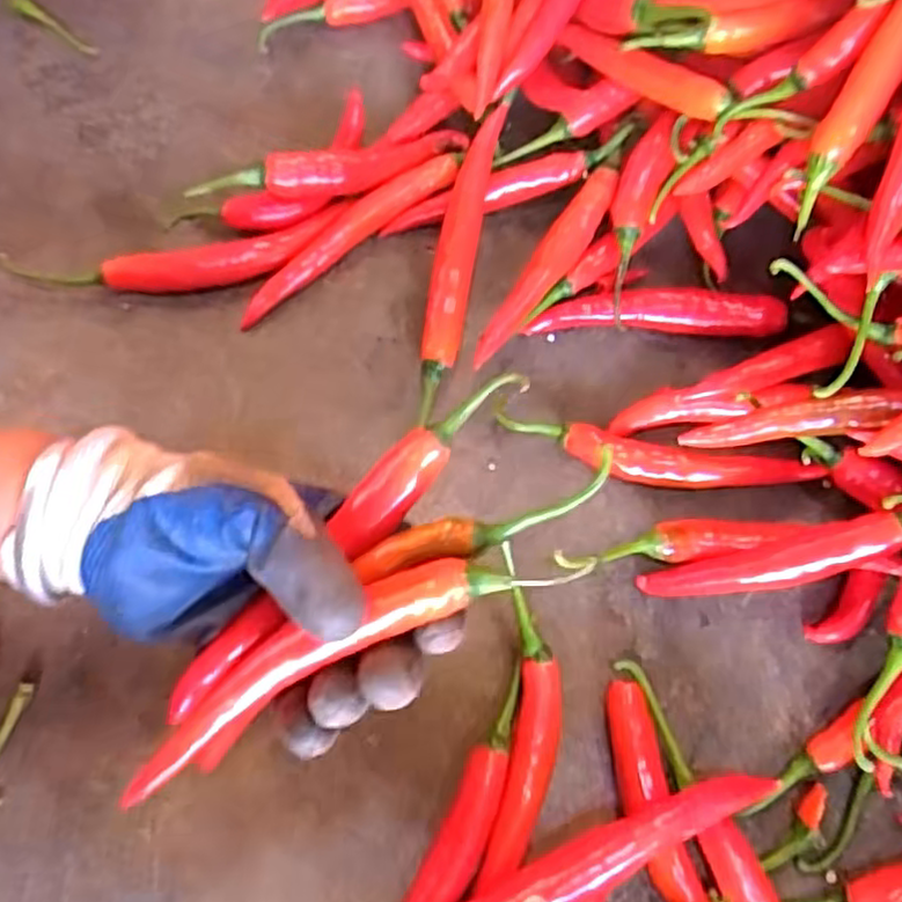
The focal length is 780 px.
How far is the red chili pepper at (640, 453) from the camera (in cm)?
37.5
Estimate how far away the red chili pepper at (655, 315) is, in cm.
40.4
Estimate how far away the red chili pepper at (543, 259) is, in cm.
40.1
